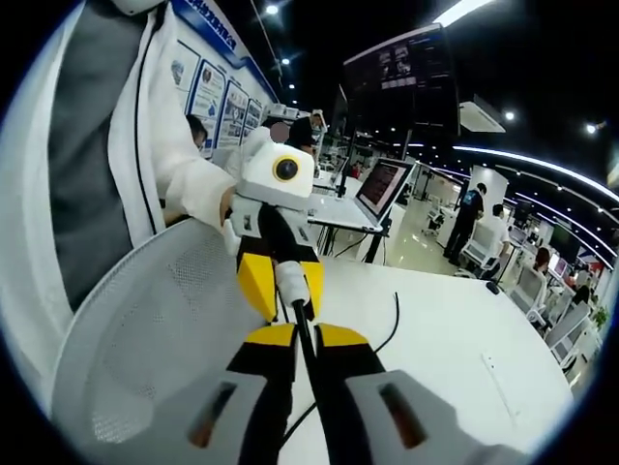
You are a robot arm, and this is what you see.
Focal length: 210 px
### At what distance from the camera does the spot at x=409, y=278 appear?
27.4in

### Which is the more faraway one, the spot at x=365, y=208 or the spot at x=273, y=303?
the spot at x=365, y=208

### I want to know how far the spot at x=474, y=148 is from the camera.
141.9in

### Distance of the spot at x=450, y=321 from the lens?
19.0in

